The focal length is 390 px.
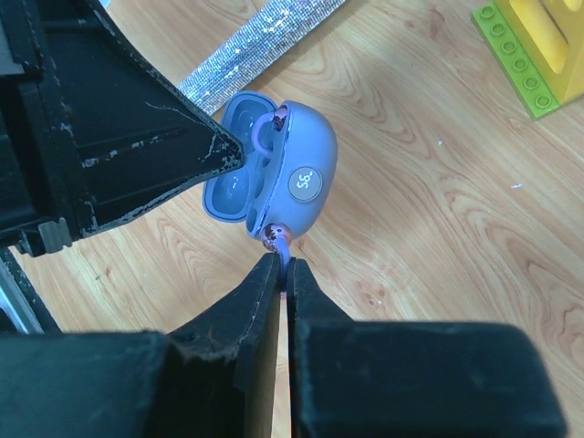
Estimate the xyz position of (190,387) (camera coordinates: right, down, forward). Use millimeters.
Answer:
(-11, 18, 43)

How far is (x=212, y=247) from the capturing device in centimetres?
36.6

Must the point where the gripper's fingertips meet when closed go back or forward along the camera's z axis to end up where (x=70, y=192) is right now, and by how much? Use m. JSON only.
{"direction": "back", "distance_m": 0.034}

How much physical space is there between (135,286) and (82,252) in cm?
7.6

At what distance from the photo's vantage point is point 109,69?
128 millimetres

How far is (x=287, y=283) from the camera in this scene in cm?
11.8

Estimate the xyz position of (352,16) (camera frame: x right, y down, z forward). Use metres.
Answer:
(0.053, -0.174, 0.334)

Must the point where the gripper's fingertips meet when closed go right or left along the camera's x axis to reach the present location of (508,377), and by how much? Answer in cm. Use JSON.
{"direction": "right", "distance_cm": 2.0}

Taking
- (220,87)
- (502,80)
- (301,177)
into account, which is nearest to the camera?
(301,177)

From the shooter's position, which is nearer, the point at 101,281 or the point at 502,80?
the point at 502,80

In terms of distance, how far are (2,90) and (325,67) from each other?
0.915ft

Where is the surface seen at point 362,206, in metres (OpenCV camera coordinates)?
(0.059, -0.010, 0.322)

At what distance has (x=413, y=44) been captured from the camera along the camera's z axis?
1.036ft

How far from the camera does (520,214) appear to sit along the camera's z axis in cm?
28.4

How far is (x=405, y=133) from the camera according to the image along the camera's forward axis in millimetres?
314

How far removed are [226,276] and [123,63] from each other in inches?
9.92

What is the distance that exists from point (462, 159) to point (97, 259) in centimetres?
36.2

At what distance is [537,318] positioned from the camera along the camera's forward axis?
276mm

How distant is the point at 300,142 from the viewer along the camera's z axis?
16.4 cm

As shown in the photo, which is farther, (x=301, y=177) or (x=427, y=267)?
(x=427, y=267)

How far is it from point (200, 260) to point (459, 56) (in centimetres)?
28.2

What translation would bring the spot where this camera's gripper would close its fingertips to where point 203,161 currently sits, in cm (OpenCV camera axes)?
(-3.5, -4.2, 1.7)

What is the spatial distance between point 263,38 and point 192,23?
4.34 inches

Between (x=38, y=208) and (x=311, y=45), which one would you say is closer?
(x=38, y=208)

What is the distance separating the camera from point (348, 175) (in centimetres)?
32.8

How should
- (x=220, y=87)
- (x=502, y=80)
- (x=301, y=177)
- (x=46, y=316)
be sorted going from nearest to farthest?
(x=301, y=177), (x=502, y=80), (x=220, y=87), (x=46, y=316)

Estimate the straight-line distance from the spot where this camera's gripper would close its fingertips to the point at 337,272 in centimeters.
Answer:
18.3
